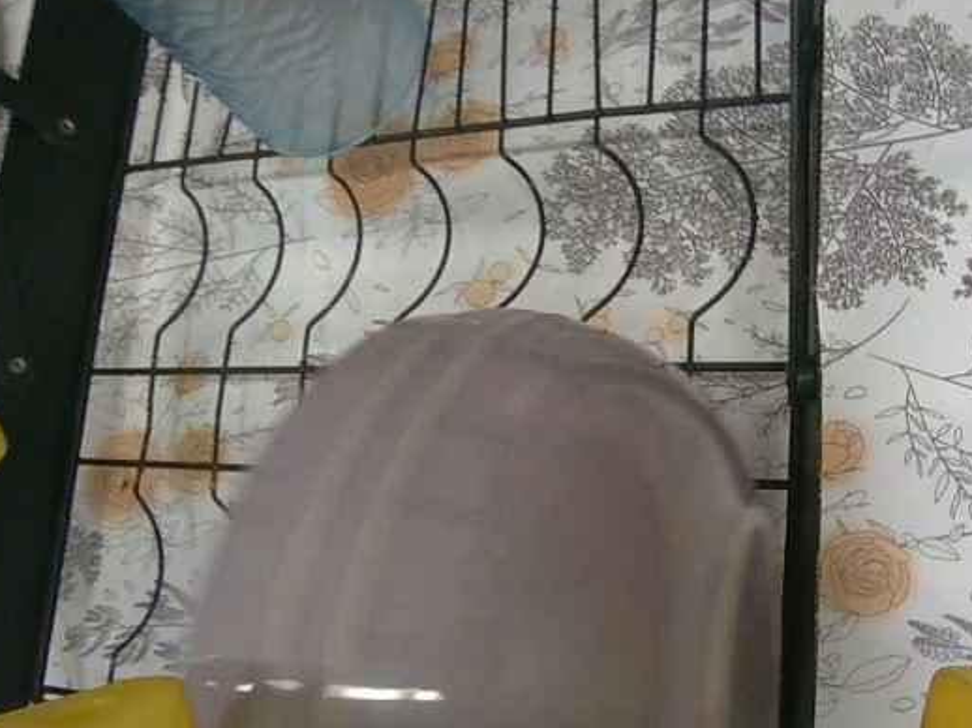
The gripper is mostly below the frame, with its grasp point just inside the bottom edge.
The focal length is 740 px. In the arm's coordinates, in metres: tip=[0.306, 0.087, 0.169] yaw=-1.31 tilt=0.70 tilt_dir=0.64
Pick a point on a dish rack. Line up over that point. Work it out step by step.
Dish rack: pixel (642, 109)
Going straight down, the gripper lands at: (695, 628)
Gap right in the image ≈ -0.009 m
Gap up in the image ≈ 0.189 m
Image right, in the arm's axes = (cos(yaw), sin(yaw)) = (cos(-1.31), sin(-1.31)) = (0.258, -0.966)
Image up, in the arm's axes = (-sin(yaw), cos(yaw)) = (0.966, 0.258)
Move = gap right × image right + gap up × image up = -0.009 × (0.258, -0.966) + 0.189 × (0.966, 0.258) = (0.180, 0.057) m
Goal = tip + move = (0.306, 0.087) + (0.180, 0.057) = (0.486, 0.144) m
Length of the move = √(0.180² + 0.057²) = 0.189 m
Already lined up (within 0.02 m)? 0.189 ≥ 0.02, so no
